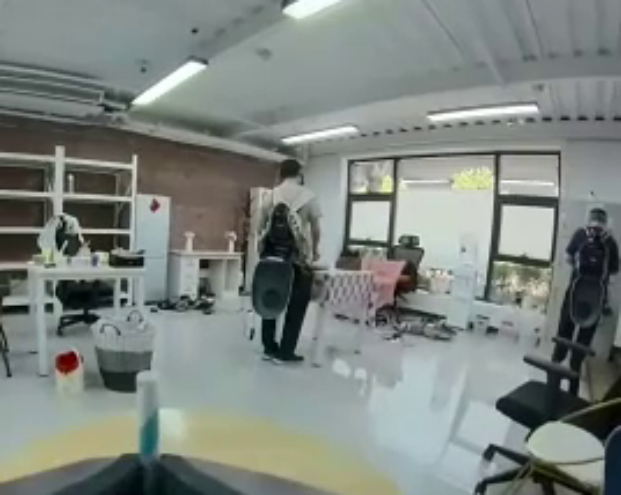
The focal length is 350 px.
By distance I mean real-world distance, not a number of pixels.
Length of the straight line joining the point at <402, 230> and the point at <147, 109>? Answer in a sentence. My estimate is 15 ft.
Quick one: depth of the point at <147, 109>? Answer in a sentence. I'd estimate 15 ft.
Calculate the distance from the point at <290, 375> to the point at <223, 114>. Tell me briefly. 13 ft
